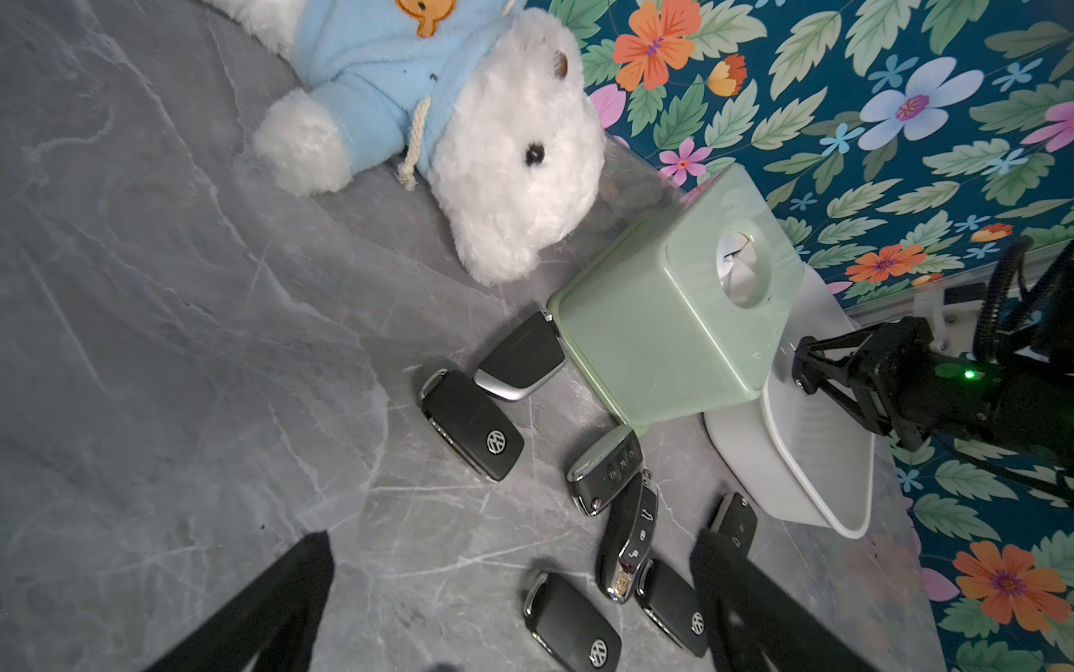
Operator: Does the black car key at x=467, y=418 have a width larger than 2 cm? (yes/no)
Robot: Yes
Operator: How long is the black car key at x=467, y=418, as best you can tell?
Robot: ~6.7 cm
